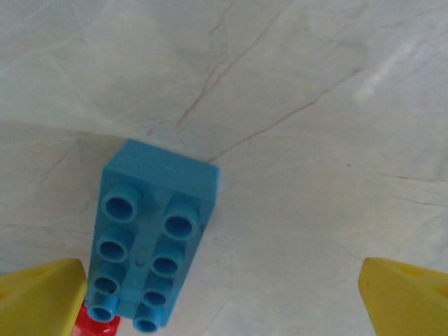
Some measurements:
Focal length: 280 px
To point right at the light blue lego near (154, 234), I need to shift 2.0 cm to the left and 2.0 cm up.
